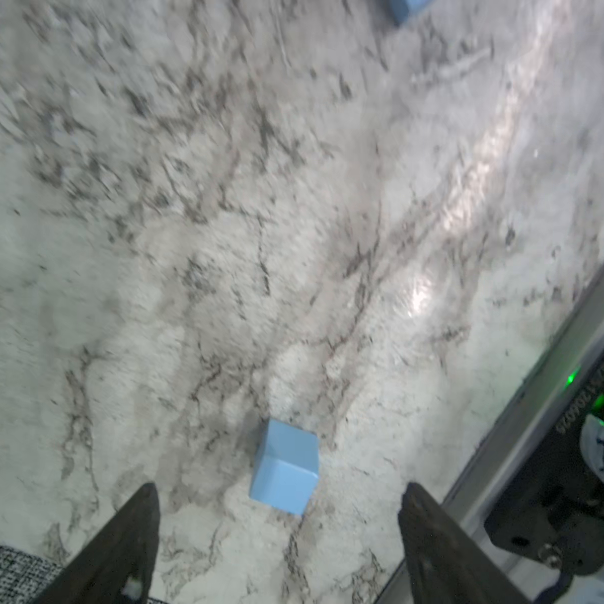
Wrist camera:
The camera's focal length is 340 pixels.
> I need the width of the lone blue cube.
About 3.4 cm
